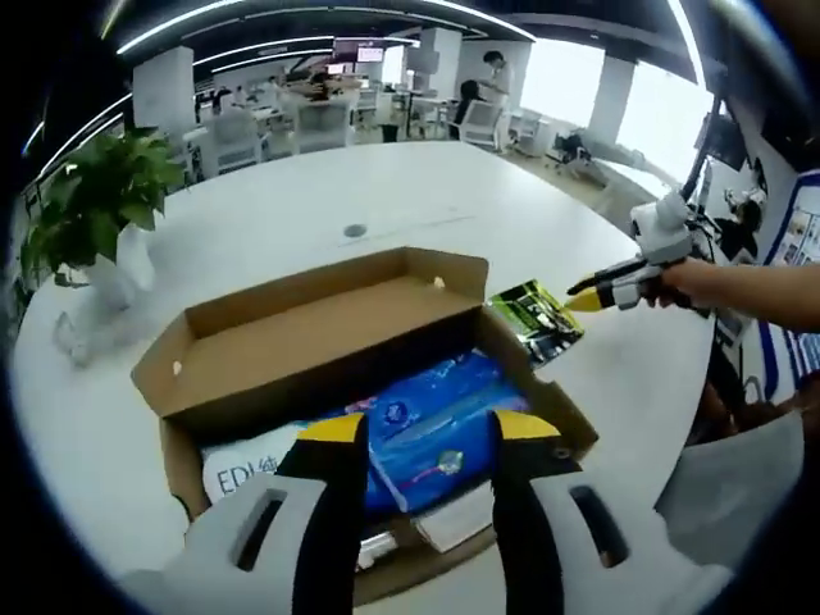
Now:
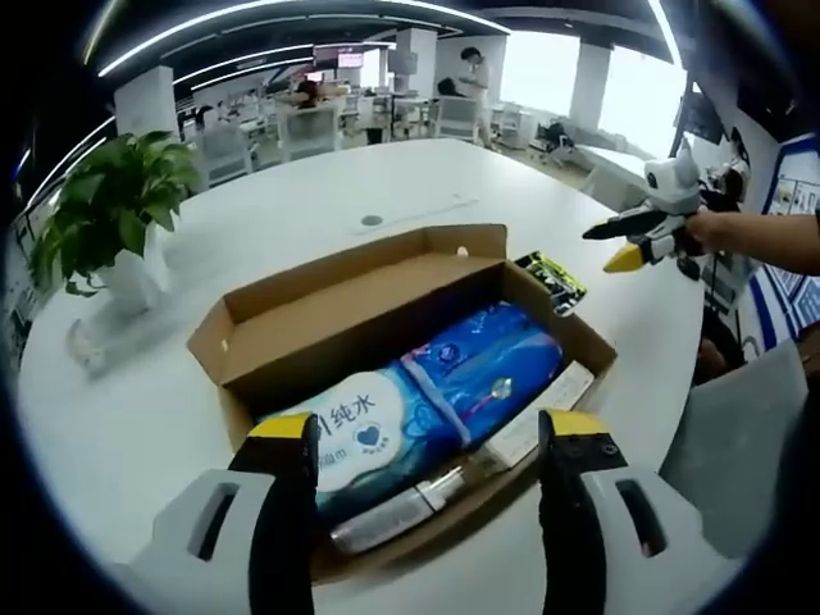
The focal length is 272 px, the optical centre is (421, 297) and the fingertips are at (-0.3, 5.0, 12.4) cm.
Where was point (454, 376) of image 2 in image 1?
[395, 442]
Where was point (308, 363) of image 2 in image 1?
[255, 401]
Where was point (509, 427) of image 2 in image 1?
[452, 507]
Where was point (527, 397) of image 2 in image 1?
[479, 474]
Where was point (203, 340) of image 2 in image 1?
[150, 364]
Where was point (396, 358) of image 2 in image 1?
[340, 407]
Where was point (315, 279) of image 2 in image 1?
[280, 299]
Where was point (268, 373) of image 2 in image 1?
[210, 409]
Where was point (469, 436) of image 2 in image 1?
[407, 505]
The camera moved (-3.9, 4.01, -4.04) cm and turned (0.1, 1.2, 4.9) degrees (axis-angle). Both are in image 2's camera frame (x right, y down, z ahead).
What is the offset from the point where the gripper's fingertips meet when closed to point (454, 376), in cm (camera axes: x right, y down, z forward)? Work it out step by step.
Match in image 1: (395, 442)
Lens distortion: too large to triangulate
Depth ≈ 21.4 cm
Right of the camera ≈ 2.7 cm
Down from the camera ≈ 6.4 cm
Offset = (right, down, depth) − fingertips = (2.7, 6.4, 21.4) − (-0.3, 5.0, 12.4) = (3.0, 1.4, 9.0) cm
Between the fingers? no
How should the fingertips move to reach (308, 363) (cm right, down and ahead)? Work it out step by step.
Match in image 1: (255, 401)
Lens distortion: too large to triangulate
Depth ≈ 19.3 cm
Right of the camera ≈ -8.7 cm
Down from the camera ≈ 5.1 cm
Offset = (right, down, depth) − fingertips = (-8.7, 5.1, 19.3) − (-0.3, 5.0, 12.4) = (-8.4, 0.1, 6.9) cm
Between the fingers? no
